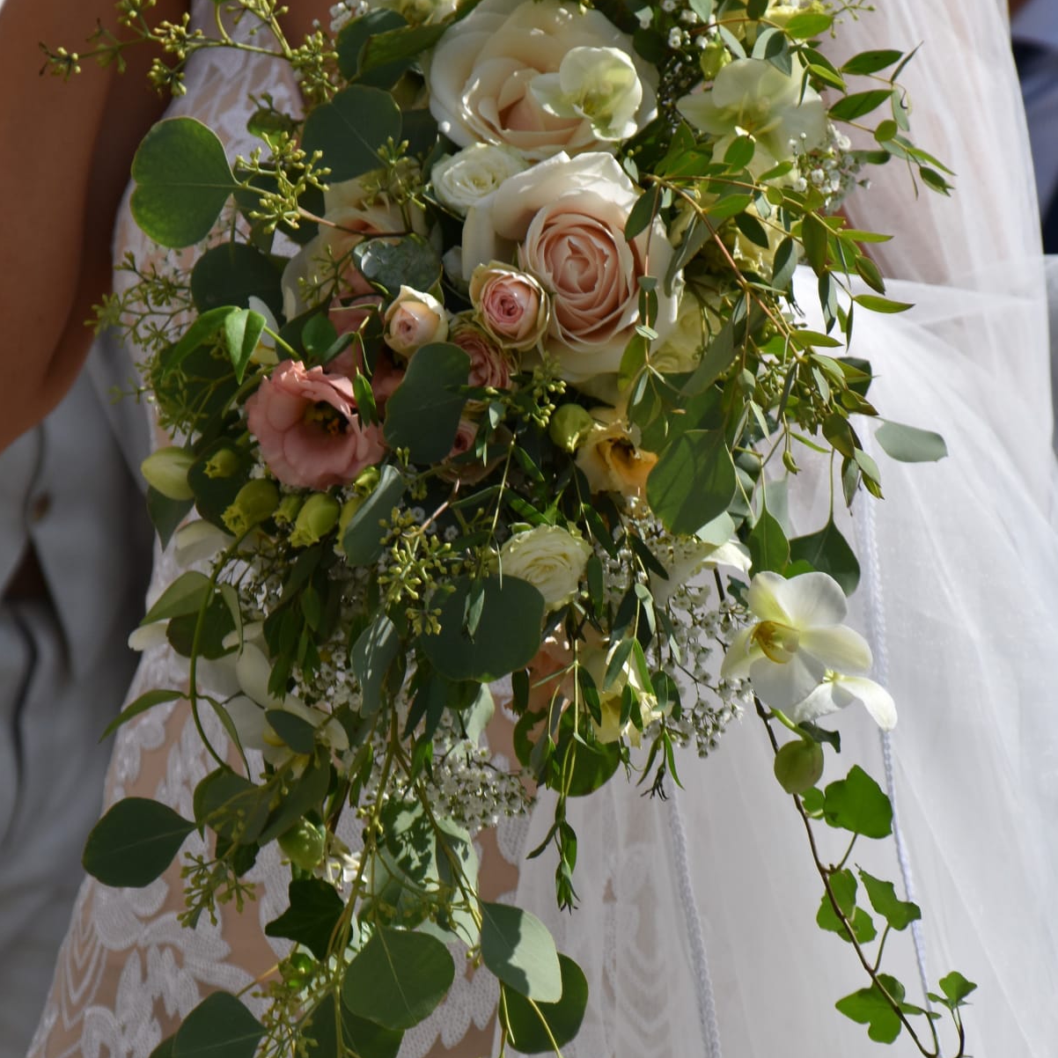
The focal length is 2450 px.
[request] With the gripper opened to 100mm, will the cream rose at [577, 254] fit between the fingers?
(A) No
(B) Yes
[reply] (B) Yes
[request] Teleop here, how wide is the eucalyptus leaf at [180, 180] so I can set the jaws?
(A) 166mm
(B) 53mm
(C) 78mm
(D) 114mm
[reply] (B) 53mm
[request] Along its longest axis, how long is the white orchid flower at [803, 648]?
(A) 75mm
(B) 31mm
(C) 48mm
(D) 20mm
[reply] (A) 75mm
